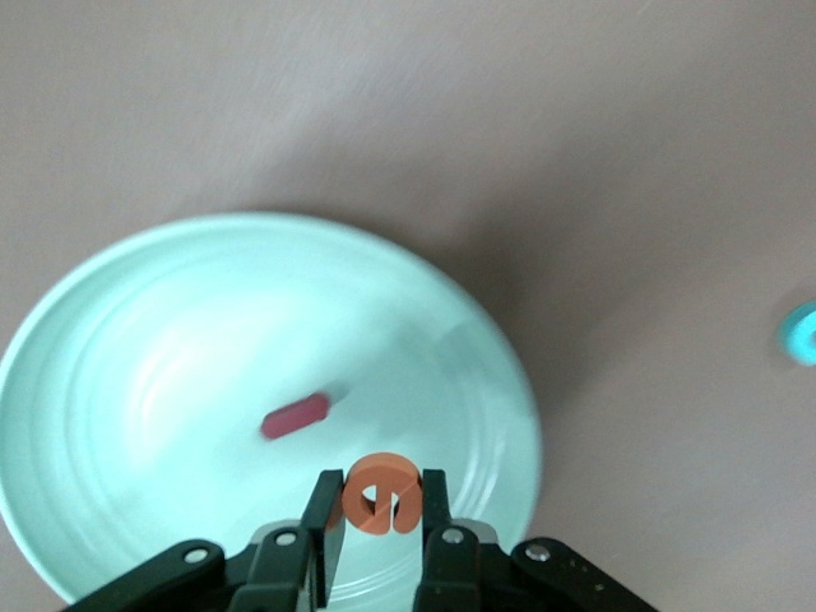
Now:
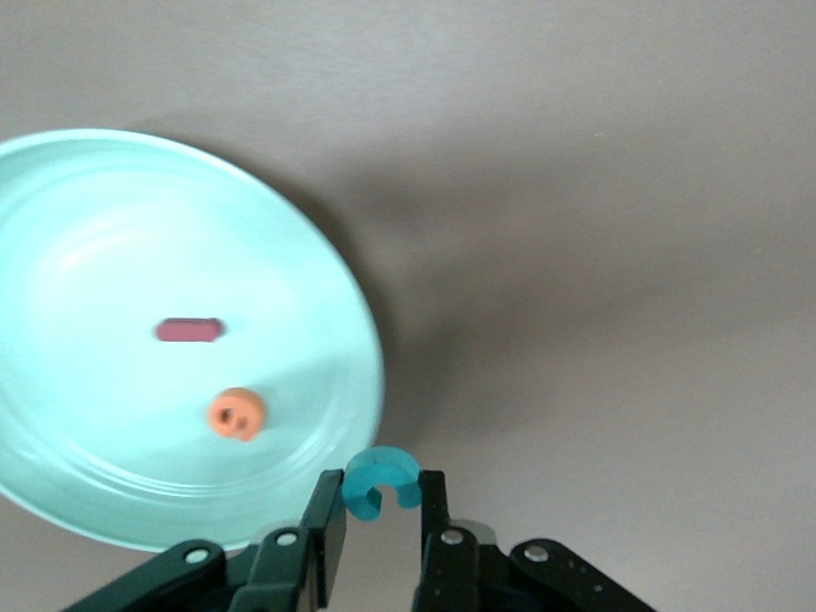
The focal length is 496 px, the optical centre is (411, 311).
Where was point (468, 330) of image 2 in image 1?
[585, 290]
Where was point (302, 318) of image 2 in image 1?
[405, 352]
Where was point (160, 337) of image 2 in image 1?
[267, 436]
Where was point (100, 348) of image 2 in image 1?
[213, 474]
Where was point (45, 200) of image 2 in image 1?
[102, 344]
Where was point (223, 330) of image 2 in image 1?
[330, 402]
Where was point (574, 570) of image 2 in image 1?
on the gripper
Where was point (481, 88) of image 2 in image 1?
[492, 21]
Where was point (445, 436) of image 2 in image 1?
[607, 417]
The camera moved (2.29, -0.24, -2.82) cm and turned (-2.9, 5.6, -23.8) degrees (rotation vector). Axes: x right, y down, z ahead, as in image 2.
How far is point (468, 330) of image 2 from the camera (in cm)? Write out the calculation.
Match in image 1: (585, 290)
Lens distortion: small
With the camera's turn undone = (585, 290) rotated by (2.9, -5.6, 23.8) degrees = (532, 327)
Parallax in x = 532 − 468 = 64 px
Pixels from centre = 532 − 411 = 121 px
Depth = (focal length × move right − pixels from centre × move ahead) / parallax = (496 × 2.29 − 121 × (-2.82)) / 64 = (1135.84 − (-341.22)) / 64 = 1477.06 / 64 = 23.1 cm
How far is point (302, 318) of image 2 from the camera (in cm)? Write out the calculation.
Match in image 1: (405, 352)
Lens distortion: small
With the camera's turn undone = (405, 352) rotated by (2.9, -5.6, 23.8) degrees = (347, 312)
Parallax in x = 347 − 302 = 45 px
Pixels from centre = 347 − 411 = -64 px
Depth = (focal length × move right − pixels from centre × move ahead) / parallax = (496 × 2.29 − (-64) × (-2.82)) / 45 = (1135.84 − 180.48) / 45 = 955.36 / 45 = 21.2 cm
